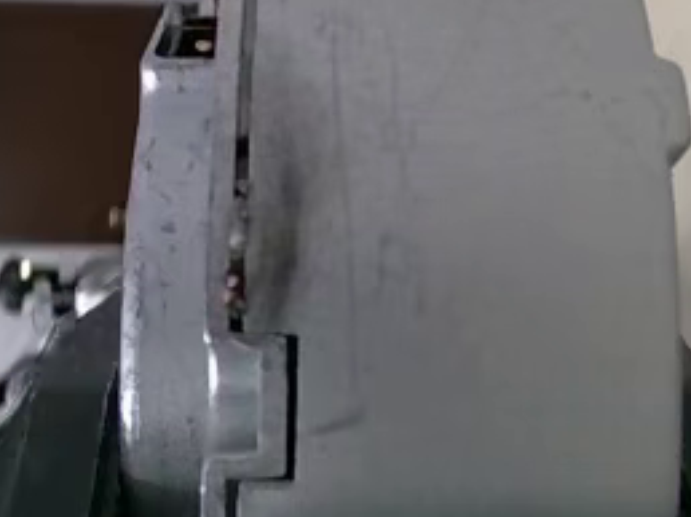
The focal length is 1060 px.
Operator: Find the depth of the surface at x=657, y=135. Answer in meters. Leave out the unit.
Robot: 0.069
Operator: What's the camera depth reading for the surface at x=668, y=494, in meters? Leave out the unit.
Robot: 0.066
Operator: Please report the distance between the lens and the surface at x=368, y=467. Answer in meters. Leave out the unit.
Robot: 0.063
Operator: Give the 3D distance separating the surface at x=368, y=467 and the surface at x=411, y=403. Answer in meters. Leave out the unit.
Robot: 0.004
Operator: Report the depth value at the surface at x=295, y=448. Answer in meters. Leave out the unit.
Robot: 0.063
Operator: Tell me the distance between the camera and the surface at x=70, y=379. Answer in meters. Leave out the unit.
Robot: 0.077
